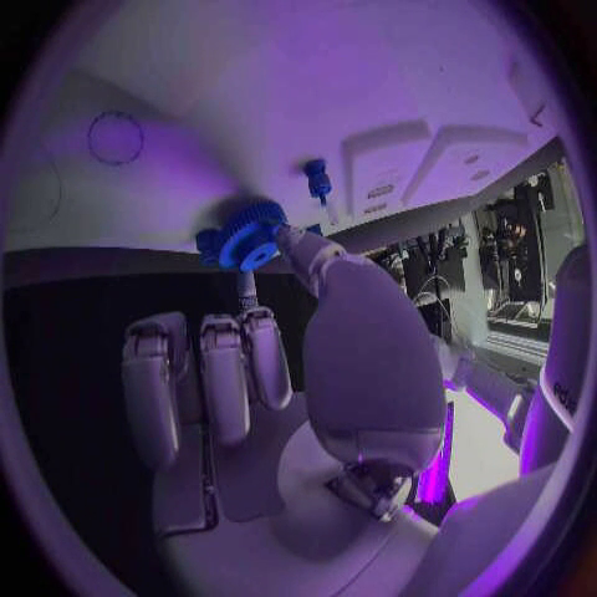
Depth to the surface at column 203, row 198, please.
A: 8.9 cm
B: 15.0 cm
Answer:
A
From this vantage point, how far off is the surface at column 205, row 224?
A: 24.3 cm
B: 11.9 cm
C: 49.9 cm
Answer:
B
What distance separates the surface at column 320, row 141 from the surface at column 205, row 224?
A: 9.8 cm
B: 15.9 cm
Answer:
A
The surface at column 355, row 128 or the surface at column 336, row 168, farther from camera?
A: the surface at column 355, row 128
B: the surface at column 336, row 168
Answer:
B
